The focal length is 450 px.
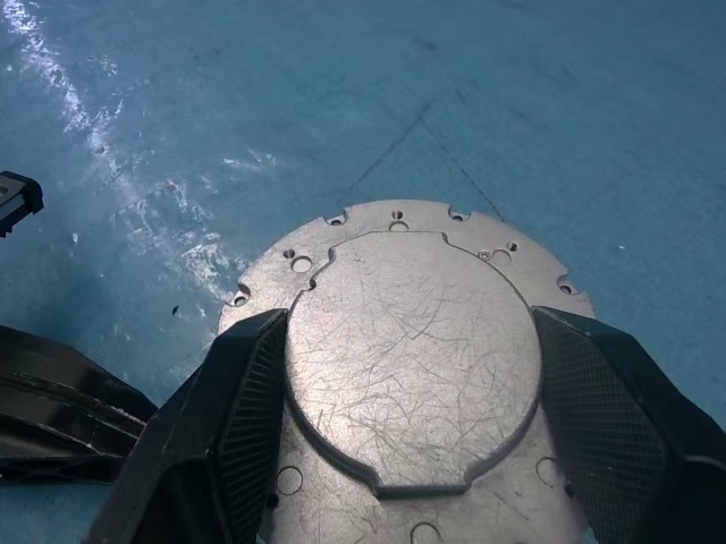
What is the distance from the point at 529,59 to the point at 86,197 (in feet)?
0.70

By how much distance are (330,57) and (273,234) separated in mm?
108

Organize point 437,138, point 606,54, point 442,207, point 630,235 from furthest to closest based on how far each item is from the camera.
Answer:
1. point 606,54
2. point 437,138
3. point 630,235
4. point 442,207

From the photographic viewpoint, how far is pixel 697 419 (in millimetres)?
63

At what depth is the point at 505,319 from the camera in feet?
0.33

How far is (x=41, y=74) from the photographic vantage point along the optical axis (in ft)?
0.69

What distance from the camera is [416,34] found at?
23.2 cm

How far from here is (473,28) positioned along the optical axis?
0.773ft

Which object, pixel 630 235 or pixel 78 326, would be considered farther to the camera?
pixel 630 235

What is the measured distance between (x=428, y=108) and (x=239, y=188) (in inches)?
3.66

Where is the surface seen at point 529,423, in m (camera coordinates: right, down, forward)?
(0.034, 0.030, 0.089)

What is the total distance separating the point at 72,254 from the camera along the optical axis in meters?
0.16

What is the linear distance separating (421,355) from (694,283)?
4.91 inches

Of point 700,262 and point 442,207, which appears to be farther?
point 700,262

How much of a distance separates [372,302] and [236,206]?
94 millimetres

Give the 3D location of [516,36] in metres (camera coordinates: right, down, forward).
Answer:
(0.082, -0.125, 0.233)

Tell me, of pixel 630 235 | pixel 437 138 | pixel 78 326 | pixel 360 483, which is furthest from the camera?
pixel 437 138

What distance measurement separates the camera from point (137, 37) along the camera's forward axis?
0.737 ft

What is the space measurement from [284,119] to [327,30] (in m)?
0.07

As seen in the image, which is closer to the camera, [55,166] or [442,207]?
[442,207]

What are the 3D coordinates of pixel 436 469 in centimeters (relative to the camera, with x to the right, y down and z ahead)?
(1.4, 3.6, 8.1)

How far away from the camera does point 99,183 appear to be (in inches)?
7.00

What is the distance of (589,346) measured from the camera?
0.258 feet
